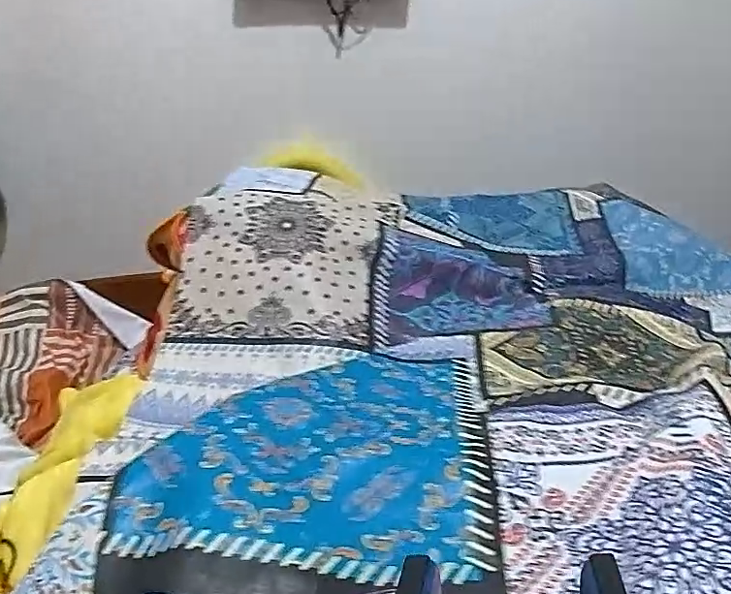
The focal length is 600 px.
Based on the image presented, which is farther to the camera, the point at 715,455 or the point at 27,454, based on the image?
the point at 27,454

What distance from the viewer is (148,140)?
1.462 metres

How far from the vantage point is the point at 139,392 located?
0.558 metres

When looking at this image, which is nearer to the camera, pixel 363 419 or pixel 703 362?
pixel 363 419

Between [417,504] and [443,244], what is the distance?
0.476 m

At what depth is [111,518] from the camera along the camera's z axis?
30.3 centimetres

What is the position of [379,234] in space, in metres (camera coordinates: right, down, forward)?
(0.015, -0.075, 0.712)

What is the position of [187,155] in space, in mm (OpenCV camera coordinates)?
(-473, -378, 1487)

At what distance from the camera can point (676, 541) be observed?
239mm

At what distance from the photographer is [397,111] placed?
4.828ft

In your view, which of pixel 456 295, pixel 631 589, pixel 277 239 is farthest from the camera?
pixel 456 295

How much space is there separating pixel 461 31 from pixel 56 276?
126.5cm

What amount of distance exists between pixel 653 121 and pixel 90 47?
1.513m

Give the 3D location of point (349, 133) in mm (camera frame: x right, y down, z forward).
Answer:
(-55, -419, 1493)

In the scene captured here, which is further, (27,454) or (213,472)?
(27,454)

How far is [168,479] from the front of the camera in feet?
1.063

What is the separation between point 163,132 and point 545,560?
4.751 ft

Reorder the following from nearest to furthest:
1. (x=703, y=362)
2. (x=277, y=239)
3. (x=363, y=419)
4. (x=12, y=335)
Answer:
(x=363, y=419) → (x=703, y=362) → (x=277, y=239) → (x=12, y=335)

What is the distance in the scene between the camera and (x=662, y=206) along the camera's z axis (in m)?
1.595

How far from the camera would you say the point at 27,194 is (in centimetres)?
147.7

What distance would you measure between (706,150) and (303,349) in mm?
1463

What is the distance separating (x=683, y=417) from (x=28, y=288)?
101.6 centimetres

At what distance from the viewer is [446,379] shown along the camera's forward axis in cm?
48.5
